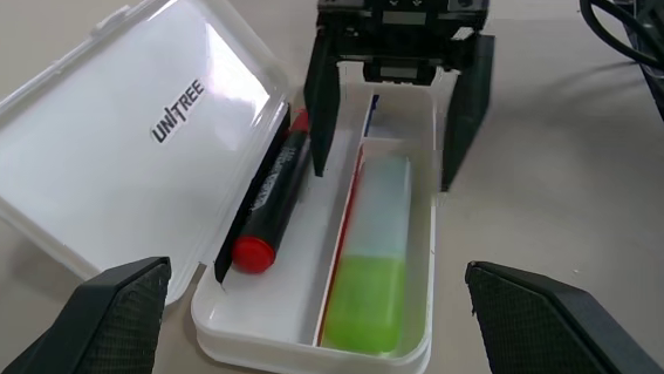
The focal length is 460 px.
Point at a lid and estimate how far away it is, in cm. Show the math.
Pixel: (121, 158)
Edges: (65, 58), (222, 242)
Apparent size = sqrt((222 - 65)^2 + (242 - 58)^2) = 242 px
Physical size: about 9.4 cm
Depth = focal length * physical size / apparent size = 460 * 9.4 / 242 = 17.9 cm
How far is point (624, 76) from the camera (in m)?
0.298
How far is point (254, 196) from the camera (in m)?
0.224
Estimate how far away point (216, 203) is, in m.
0.214
